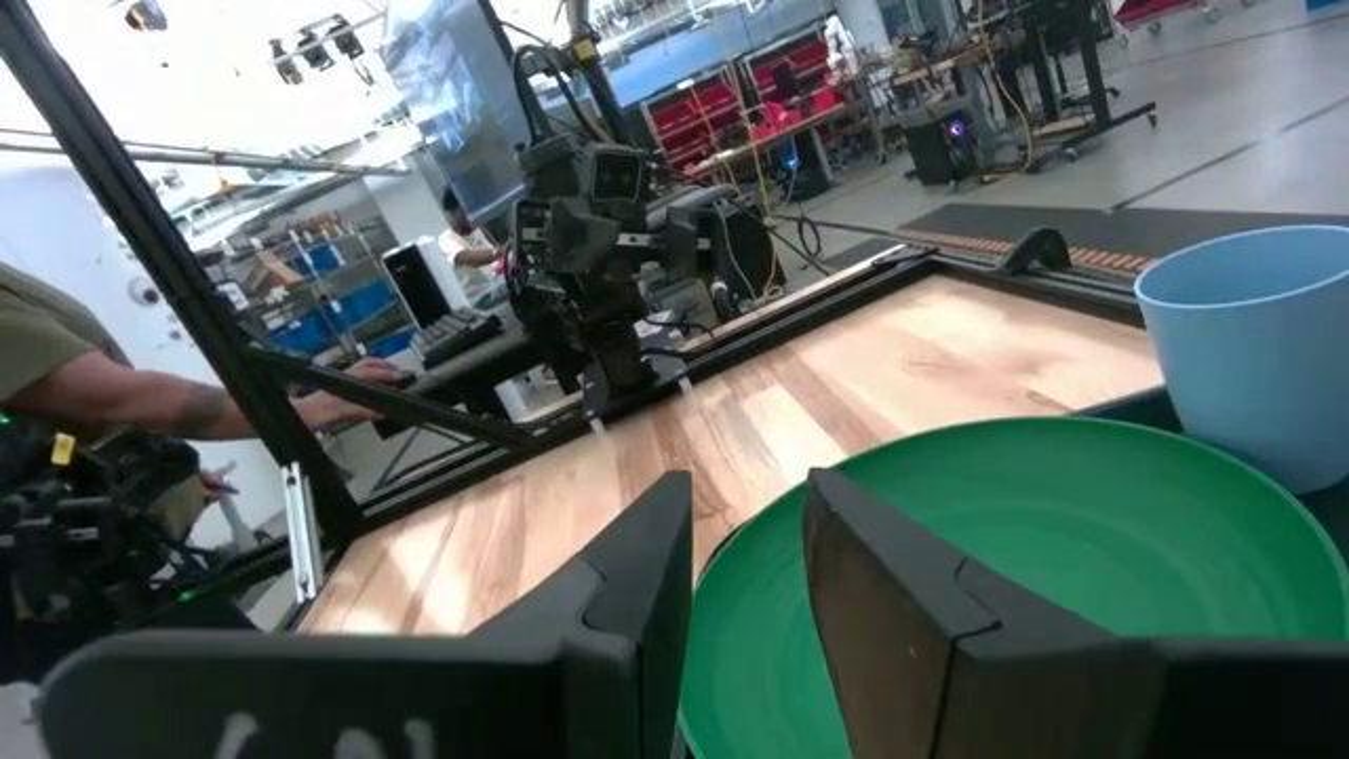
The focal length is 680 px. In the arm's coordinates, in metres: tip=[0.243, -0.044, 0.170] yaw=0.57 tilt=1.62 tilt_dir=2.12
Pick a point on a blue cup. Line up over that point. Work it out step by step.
Blue cup: pixel (1267, 386)
Where the gripper would land: below the picture
Error right in the picture ≈ 0.195 m
Error up in the picture ≈ 0.161 m
Picture right, in the arm's axes = (cos(yaw), sin(yaw)) = (cos(0.57), sin(0.57)) = (0.842, 0.540)
Picture up, in the arm's axes = (-sin(yaw), cos(yaw)) = (-0.540, 0.842)
Move = error right * picture right + error up * picture up = 0.195 * (0.842, 0.540) + 0.161 * (-0.540, 0.842) = (0.077, 0.241) m
New position = tip + move = (0.243, -0.044) + (0.077, 0.241) = (0.320, 0.197) m
Distance to move = sqrt(0.077^2 + 0.241^2) = 0.253 m
Already lined up (within 0.02 m)? 0.253 >= 0.02, so no
